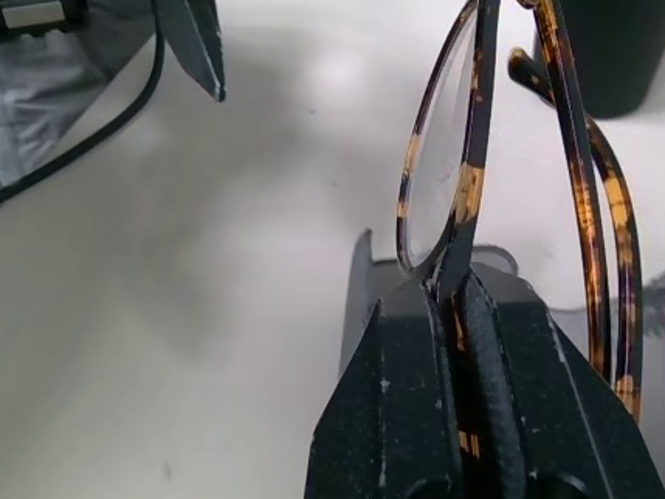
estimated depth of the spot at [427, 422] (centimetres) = 6.1
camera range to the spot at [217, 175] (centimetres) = 28.2
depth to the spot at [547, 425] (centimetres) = 5.9
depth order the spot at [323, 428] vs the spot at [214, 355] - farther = spot at [214, 355]
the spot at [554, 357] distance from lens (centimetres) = 6.6
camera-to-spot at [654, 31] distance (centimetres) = 24.9
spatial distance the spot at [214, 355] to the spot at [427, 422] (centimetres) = 16.3
